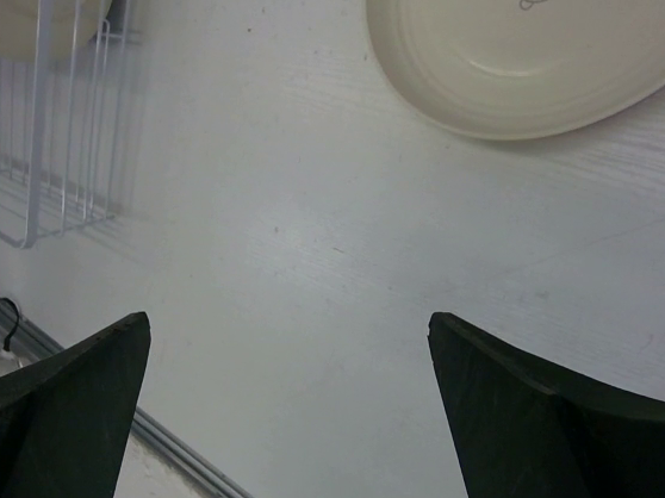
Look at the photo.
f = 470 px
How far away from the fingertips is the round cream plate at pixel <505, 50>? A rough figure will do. 222 millimetres
